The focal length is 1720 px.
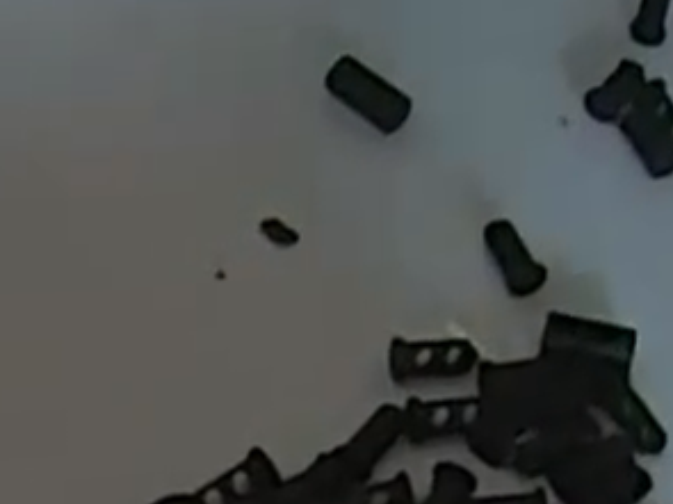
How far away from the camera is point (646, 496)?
31.2cm

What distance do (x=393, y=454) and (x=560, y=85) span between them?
0.336 ft

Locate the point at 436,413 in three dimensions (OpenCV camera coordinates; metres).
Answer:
(0.019, 0.030, 0.319)

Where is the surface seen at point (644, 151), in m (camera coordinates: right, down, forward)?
(0.066, -0.021, 0.364)

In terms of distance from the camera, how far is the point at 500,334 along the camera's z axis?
340 millimetres

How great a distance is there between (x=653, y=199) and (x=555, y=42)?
45 mm

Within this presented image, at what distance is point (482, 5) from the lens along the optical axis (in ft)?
1.270

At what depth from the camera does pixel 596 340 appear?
32.9 centimetres

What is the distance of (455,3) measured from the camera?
1.267 ft

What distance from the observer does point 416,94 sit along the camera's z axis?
373mm

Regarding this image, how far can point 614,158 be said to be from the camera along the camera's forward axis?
14.39 inches

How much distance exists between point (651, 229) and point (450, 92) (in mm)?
54

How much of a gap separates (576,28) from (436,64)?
0.107ft

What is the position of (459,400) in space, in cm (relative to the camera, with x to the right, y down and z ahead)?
(2.3, 2.8, 32.2)

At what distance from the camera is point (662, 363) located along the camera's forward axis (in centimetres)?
33.2

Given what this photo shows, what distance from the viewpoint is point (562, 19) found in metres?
0.385
